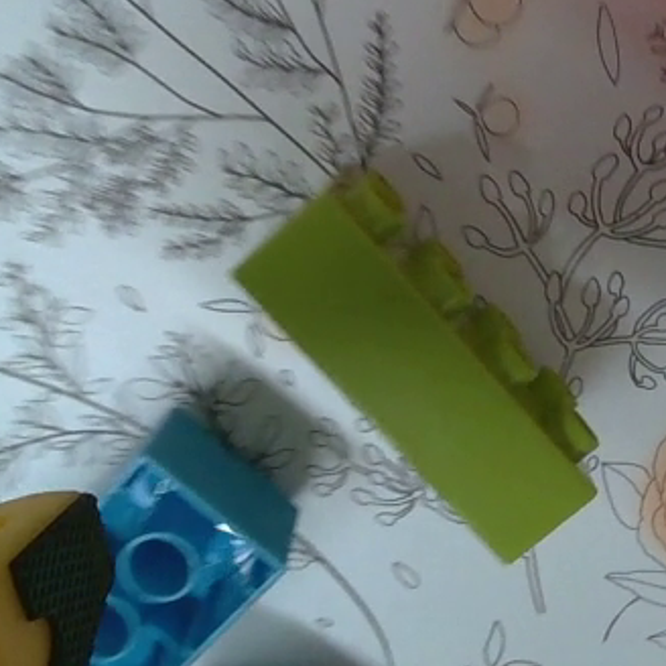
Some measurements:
A pointer held at the lime brick at x=415, y=364 should indicate the blue brick at x=161, y=569. Which way in the image does it aim horizontally, right or left?
Answer: left
Picture a shutter sliding up over the image from the bottom. Which gets covered first: the blue brick at x=161, y=569 or the lime brick at x=415, y=364?
Answer: the blue brick
Suppose the camera faces due south. Is the blue brick at x=161, y=569 on the west or east side of the lime brick at x=415, y=364?
Answer: east
